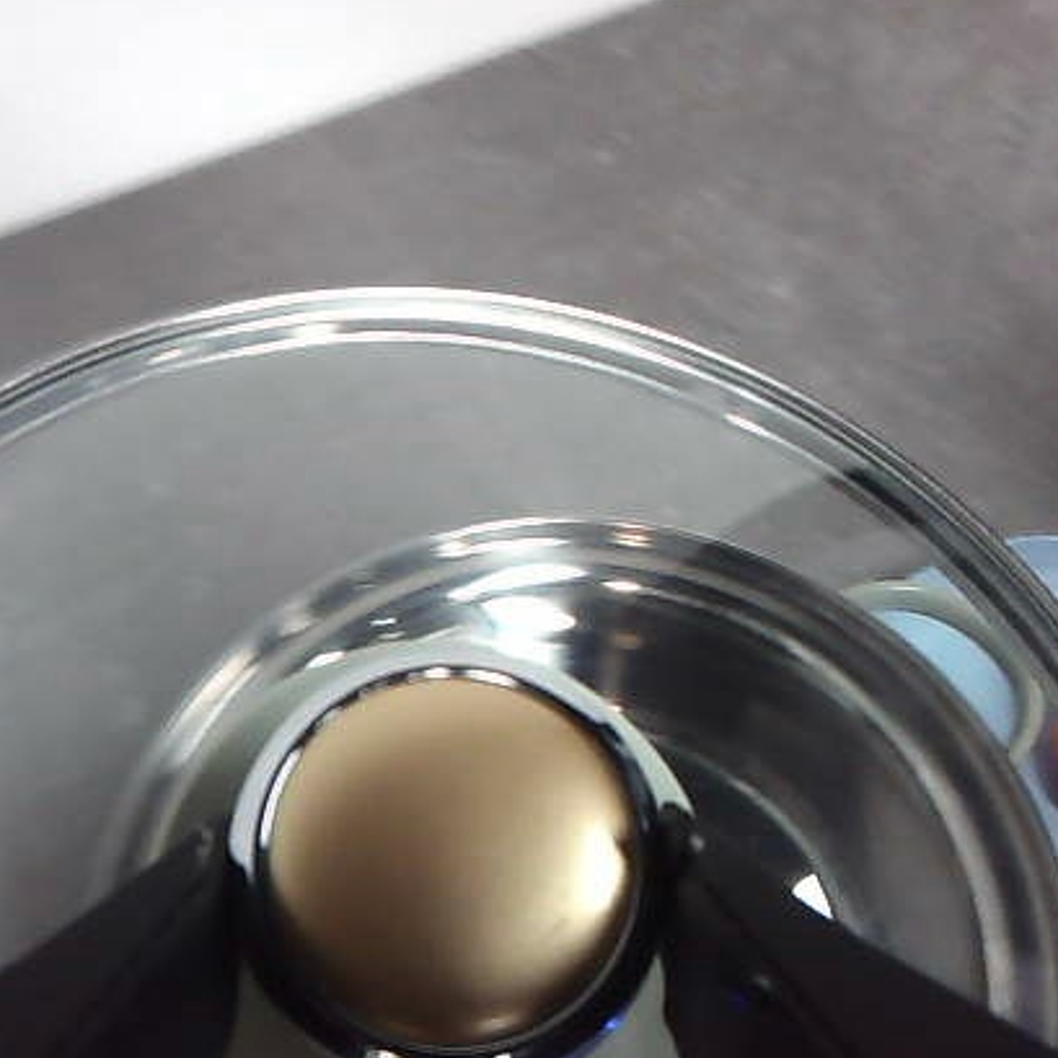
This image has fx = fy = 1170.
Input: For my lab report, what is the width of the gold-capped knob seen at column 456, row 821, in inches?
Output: It's about 1.4 in across.
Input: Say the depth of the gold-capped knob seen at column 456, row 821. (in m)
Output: 0.112 m, roughly.
